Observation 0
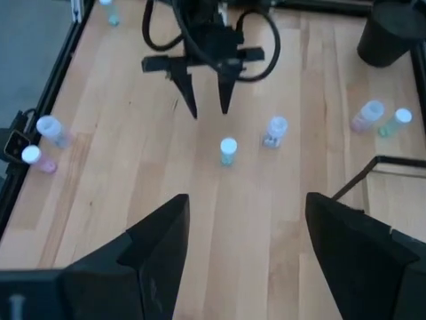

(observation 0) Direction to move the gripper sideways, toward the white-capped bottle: left.
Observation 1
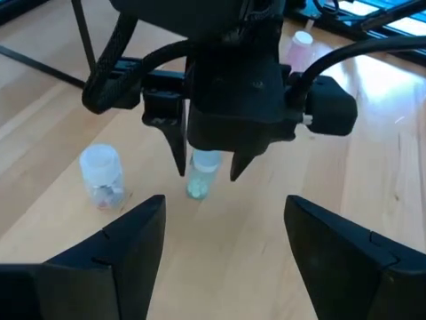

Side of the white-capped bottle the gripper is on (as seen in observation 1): right
